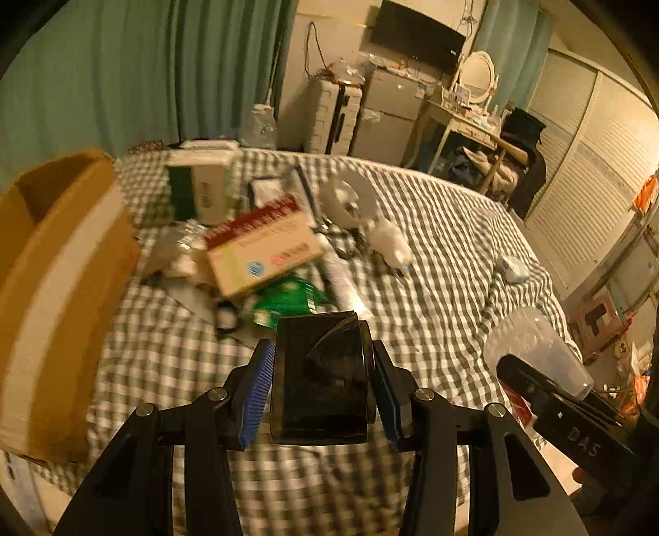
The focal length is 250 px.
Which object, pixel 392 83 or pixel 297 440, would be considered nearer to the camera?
pixel 297 440

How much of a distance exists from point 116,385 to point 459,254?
0.500 metres

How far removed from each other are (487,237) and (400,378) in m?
0.448

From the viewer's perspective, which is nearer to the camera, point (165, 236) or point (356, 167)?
point (165, 236)

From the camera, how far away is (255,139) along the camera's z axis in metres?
1.301

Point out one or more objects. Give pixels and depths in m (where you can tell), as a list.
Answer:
- green-white carton (202, 185): 0.259 m
- red-and-white box (263, 247): 0.240 m
- open cardboard box (61, 288)
- white plush toy (387, 239): 0.313 m
- green packet (288, 300): 0.233 m
- black tape roll (321, 375): 0.104 m

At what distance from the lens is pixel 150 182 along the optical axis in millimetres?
334

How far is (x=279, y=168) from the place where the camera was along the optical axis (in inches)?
15.83

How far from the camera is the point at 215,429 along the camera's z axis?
60 mm

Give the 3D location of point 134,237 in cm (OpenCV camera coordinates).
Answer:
(-22.1, -5.2, 24.1)

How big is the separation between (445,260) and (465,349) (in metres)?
0.142

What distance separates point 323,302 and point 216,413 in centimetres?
21.0

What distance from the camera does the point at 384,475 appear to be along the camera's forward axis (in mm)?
171

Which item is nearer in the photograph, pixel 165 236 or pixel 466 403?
pixel 466 403

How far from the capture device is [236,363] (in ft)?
0.733

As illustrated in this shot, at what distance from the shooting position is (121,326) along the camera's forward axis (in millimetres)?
210

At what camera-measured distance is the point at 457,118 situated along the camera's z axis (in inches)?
51.51

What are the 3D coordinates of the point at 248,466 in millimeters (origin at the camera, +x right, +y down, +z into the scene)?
(-59, 156, 166)
